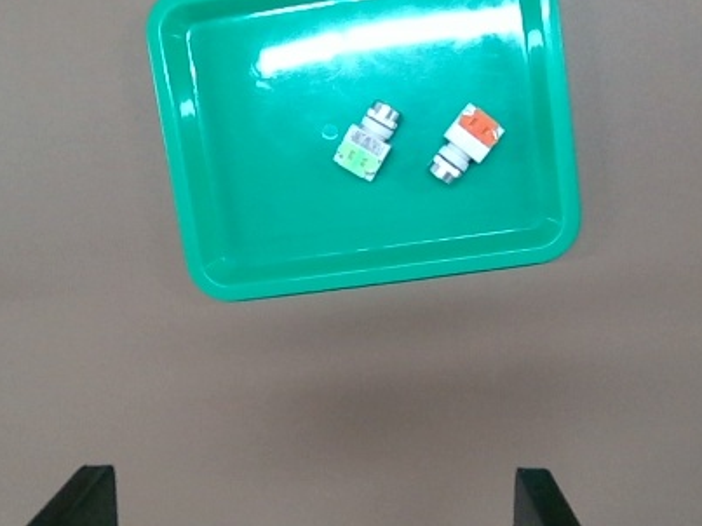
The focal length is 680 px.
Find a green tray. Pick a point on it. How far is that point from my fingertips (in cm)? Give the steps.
Where the fingertips would meet: pixel (318, 484), depth ≈ 16.4 cm
Green tray: pixel (269, 63), depth ≈ 57.4 cm
Ahead = object depth - fingertip depth = 57.4 - 16.4 = 41.0 cm
Right of the fingertips ≈ -6.8 cm
Down from the fingertips ≈ -20.3 cm
Distance = √(ahead² + right² + down²) = √(41.0² + (-6.8)² + (-20.3)²) = 46.3 cm
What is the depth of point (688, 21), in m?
0.541
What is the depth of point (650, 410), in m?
0.585
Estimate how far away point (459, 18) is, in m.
0.556
